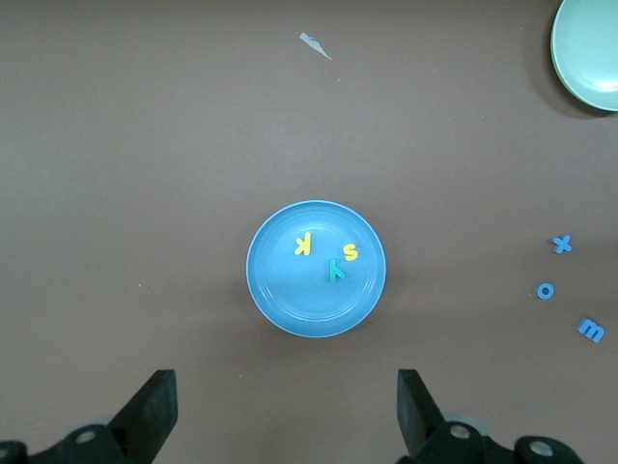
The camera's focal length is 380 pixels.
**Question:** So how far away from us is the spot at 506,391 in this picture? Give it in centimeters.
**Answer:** roughly 58 centimeters

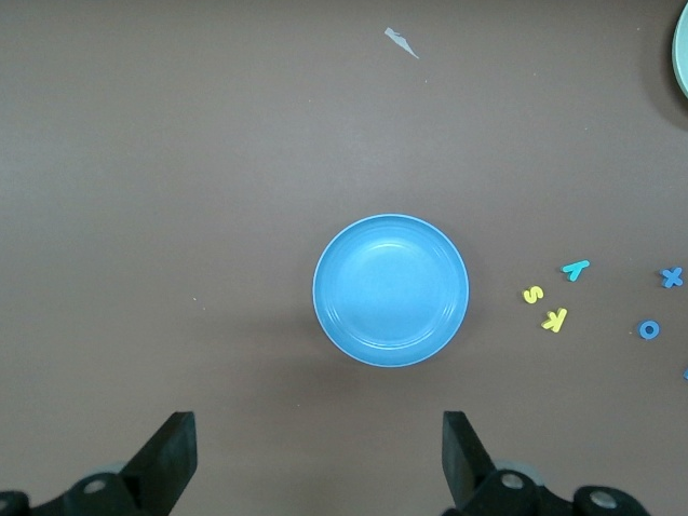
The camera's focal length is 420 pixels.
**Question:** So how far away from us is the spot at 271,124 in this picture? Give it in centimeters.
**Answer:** roughly 54 centimeters

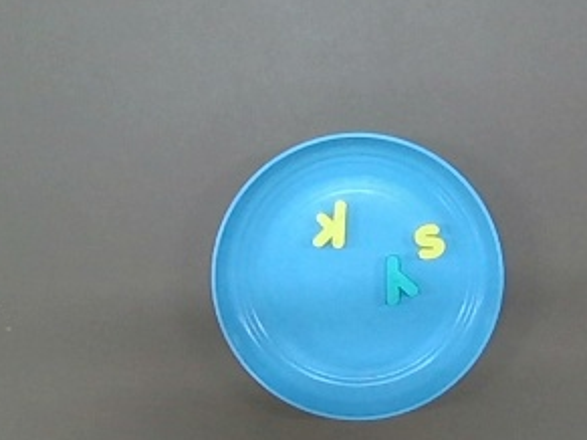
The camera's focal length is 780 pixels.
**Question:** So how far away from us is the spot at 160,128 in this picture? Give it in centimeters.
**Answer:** roughly 55 centimeters

